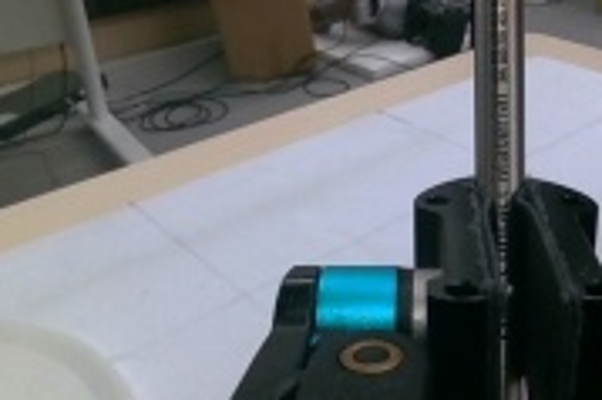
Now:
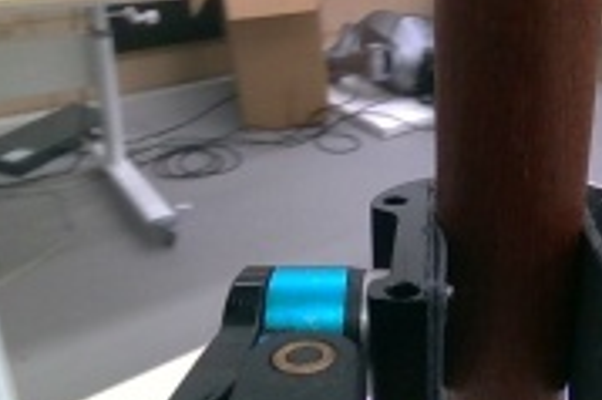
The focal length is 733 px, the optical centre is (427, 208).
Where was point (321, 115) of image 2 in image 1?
[308, 63]
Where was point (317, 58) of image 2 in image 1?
[301, 6]
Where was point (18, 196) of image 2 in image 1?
[4, 158]
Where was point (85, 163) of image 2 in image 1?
[71, 122]
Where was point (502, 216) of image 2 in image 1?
moved
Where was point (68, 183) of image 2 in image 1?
[54, 142]
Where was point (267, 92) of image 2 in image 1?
[251, 41]
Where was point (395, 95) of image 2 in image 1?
[382, 38]
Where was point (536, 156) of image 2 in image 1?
moved
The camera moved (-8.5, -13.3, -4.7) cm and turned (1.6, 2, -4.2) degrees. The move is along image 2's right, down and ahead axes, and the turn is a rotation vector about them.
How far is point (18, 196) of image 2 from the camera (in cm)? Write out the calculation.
Same point in image 1: (4, 158)
Lens distortion: small
With the camera's turn undone = (4, 158) rotated by (-1.6, -2, 4.2) degrees = (-26, 145)
Parallax in y = 145 - 196 = -51 px
Pixels from centre = 145 - 208 = -63 px
Depth = (focal length · move down - pixels from centre · move ahead) / parallax = (733 · (-13.3) - (-63) · (-4.7)) / (-51) = (-9748.9 - 296.1) / (-51) = -10045 / (-51) = 197.0 cm
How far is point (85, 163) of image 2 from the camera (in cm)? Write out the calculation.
Same point in image 1: (71, 122)
Lens distortion: small
With the camera's turn undone = (71, 122) rotated by (-1.6, -2, 4.2) degrees = (47, 114)
Parallax in y = 114 - 163 = -49 px
Pixels from centre = 114 - 208 = -94 px
Depth = (focal length · move down - pixels from centre · move ahead) / parallax = (733 · (-13.3) - (-94) · (-4.7)) / (-49) = (-9748.9 - 441.8) / (-49) = -10190.7 / (-49) = 208.0 cm
